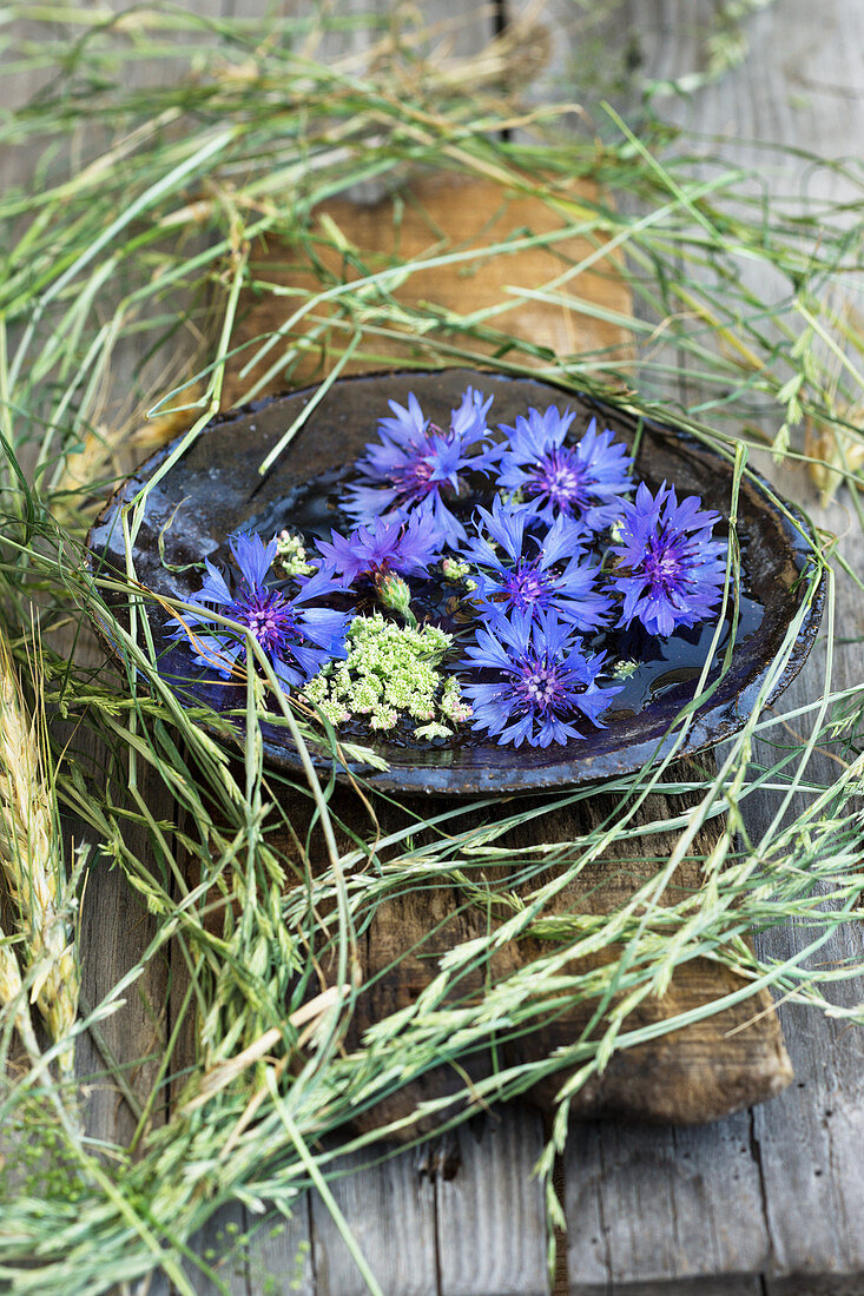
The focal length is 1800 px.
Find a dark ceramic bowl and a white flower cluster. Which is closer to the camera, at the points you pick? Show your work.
Dark ceramic bowl: at (317, 474), depth ≈ 55.2 cm
White flower cluster: at (390, 679), depth ≈ 49.0 cm
Comparison: 49.0 < 55.2
Closer: white flower cluster
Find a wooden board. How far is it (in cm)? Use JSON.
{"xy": [440, 918], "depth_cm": 47.3}
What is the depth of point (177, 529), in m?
0.530
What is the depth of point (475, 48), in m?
0.794
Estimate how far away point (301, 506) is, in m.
0.545
